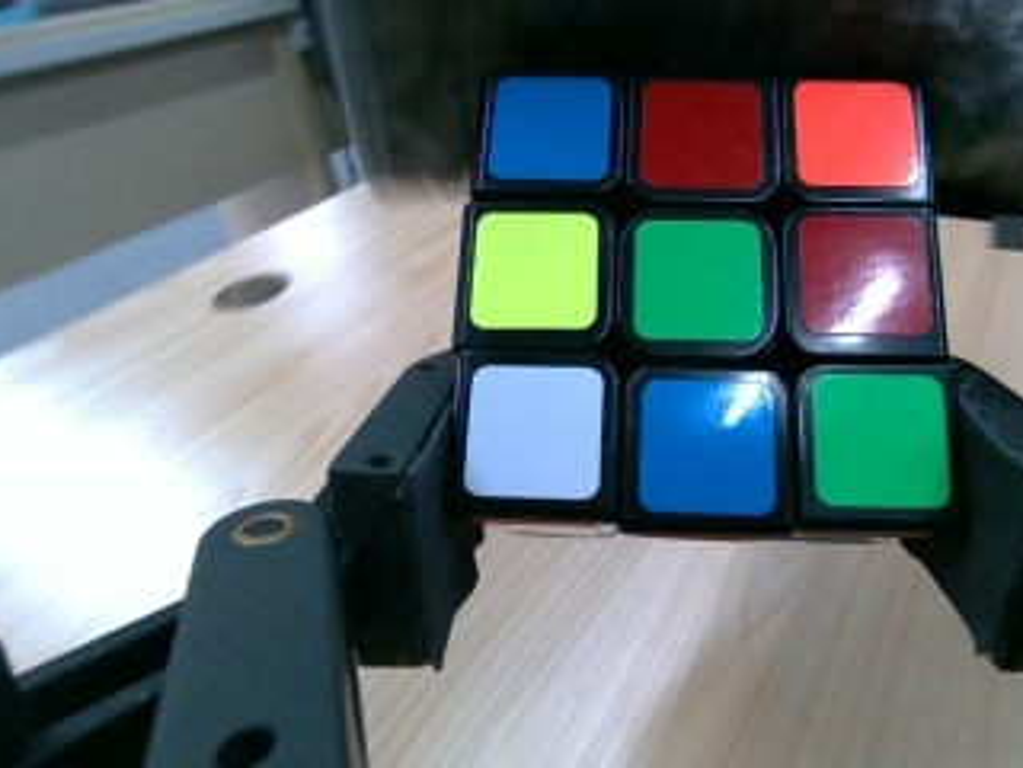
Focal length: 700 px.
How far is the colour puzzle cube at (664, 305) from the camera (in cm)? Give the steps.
Actual size ≈ 6.3 cm
Edges: (459, 301), (941, 311)
Size in the image = √((941 - 459)² + (311 - 301)²) = 482 px
Distance from the camera = focal length · actual size / size in the image = 700 · 6.3 / 482 = 9.1 cm
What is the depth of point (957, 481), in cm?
8.4
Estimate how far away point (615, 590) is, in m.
0.243
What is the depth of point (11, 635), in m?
0.249
